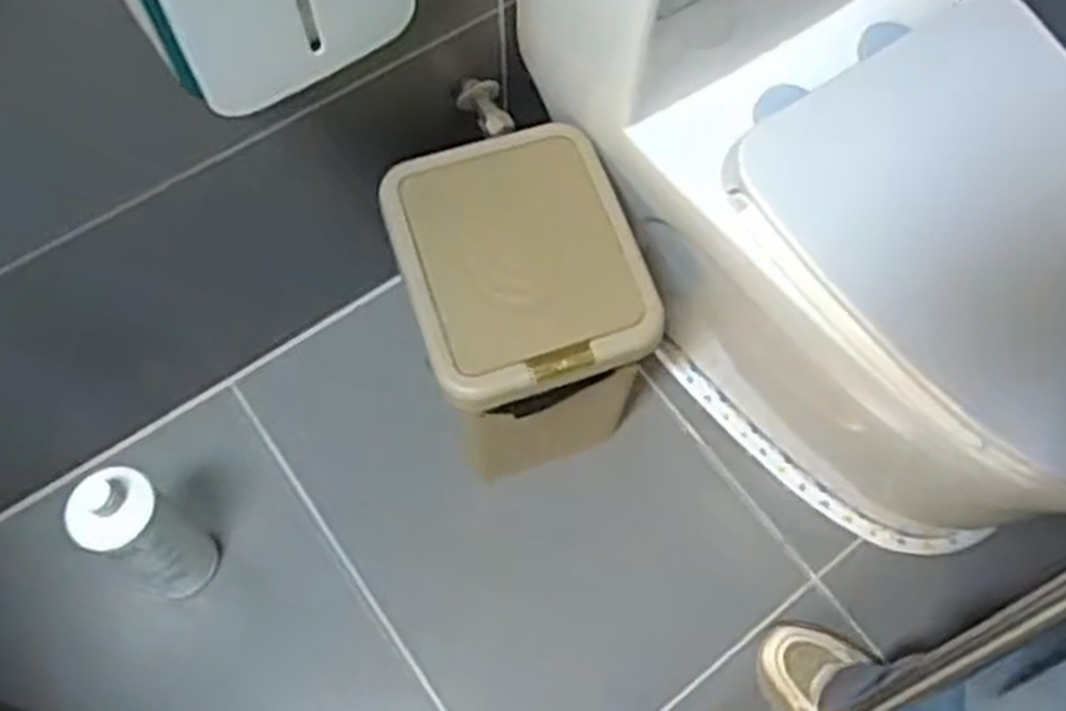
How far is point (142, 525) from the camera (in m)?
0.95
